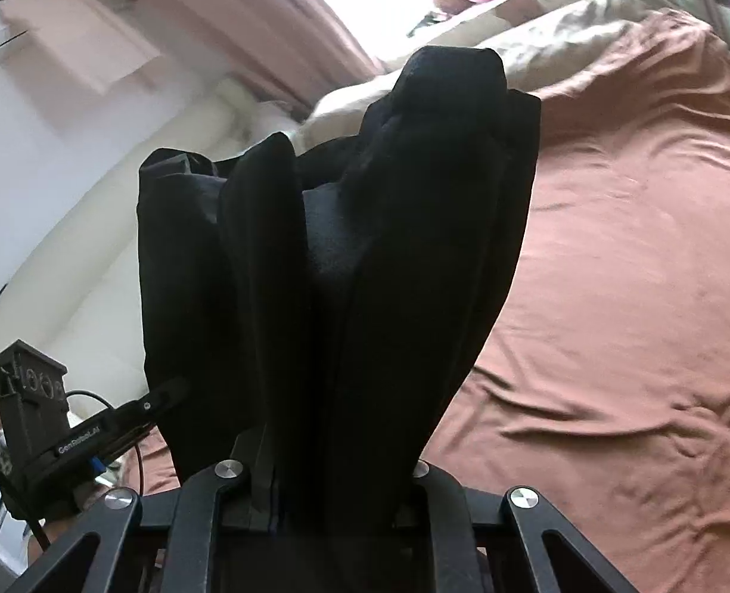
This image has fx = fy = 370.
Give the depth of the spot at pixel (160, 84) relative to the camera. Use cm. 135.6
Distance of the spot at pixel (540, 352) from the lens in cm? 44.7
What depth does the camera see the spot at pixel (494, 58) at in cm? 7.6
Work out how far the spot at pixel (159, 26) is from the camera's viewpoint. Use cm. 124.7
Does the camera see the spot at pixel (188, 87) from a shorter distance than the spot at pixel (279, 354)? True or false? false
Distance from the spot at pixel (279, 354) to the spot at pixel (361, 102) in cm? 121.0
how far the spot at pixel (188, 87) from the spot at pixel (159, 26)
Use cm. 37.3
